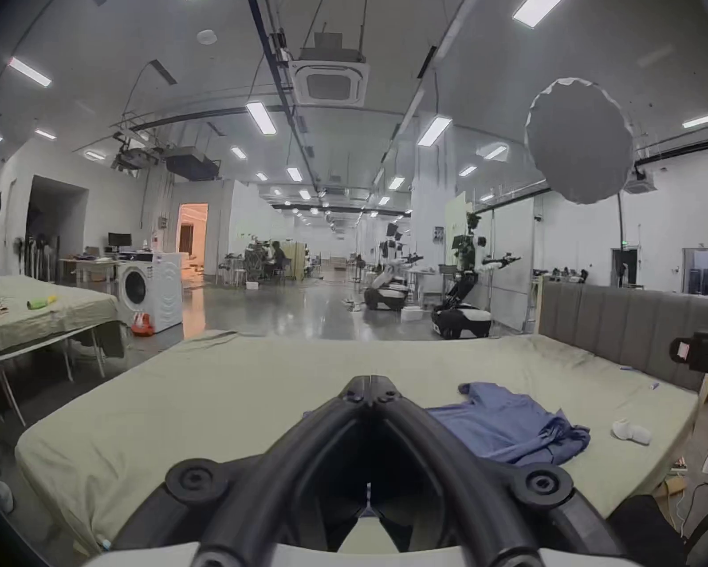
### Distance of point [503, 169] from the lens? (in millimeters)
7737 mm from the camera.

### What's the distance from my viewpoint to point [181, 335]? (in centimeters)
225.1 cm from the camera.

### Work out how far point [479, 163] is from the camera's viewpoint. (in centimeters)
I'd estimate 775.5 cm.

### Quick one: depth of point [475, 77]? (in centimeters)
Roughly 388.6 cm.

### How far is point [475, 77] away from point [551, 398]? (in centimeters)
About 630.2 cm apart.

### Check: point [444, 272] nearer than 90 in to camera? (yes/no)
no

